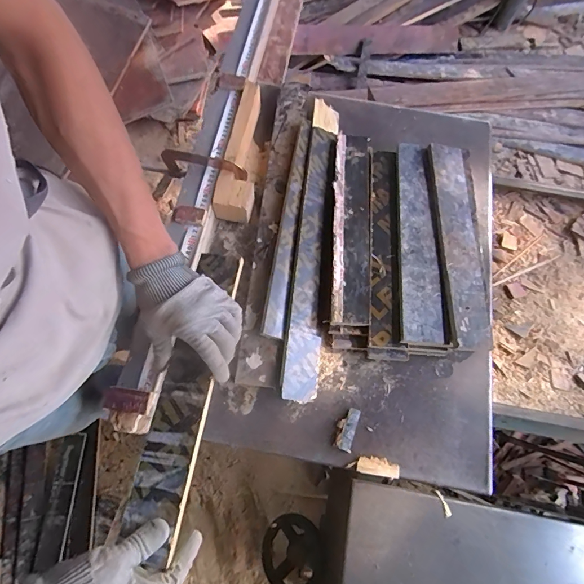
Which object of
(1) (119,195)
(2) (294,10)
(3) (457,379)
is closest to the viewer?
(1) (119,195)

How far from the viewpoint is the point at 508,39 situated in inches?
64.56

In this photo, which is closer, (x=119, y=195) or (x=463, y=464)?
(x=119, y=195)

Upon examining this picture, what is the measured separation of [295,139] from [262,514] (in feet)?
3.36

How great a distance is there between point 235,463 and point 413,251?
0.89m

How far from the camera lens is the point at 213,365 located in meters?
0.46

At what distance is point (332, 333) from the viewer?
614 millimetres

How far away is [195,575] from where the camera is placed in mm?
1126

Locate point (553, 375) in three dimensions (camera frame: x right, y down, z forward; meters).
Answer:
(0.465, 0.148, 0.674)

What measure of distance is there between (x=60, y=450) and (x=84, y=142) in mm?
1160

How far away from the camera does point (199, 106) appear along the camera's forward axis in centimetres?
158.8

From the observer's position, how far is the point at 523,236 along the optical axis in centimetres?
78.4

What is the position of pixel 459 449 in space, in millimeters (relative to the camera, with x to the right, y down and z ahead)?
(257, 241, 581)

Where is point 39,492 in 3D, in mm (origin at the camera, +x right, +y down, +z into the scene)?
(-779, 619, 1170)

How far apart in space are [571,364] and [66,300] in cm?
80.7

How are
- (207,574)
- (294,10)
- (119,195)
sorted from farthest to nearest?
(207,574), (294,10), (119,195)

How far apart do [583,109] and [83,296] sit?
2037mm

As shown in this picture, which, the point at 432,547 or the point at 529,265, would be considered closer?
the point at 432,547

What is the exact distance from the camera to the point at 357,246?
646mm

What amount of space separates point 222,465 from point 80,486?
1.450 ft

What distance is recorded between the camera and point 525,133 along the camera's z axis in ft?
5.12

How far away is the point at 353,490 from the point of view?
56.4 centimetres
